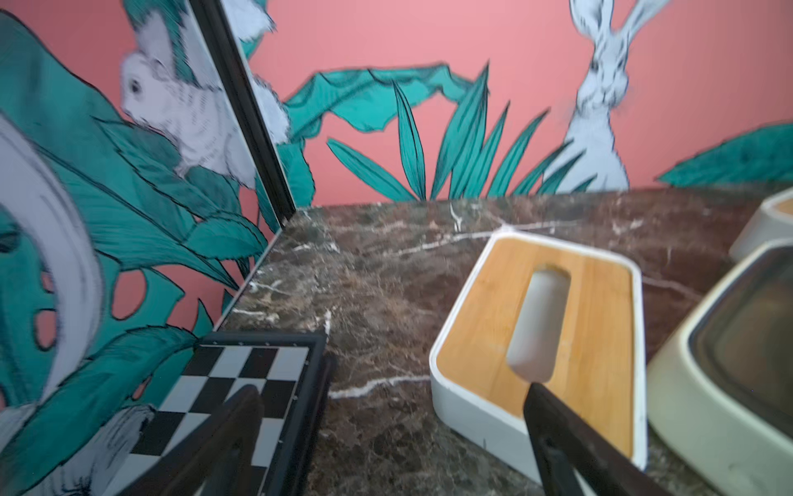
Sideways adjustment for the bamboo-lidded tissue box located at <579, 342>? Use centimeters. Tell me briefly.
Estimate: 13.5 cm to the right.
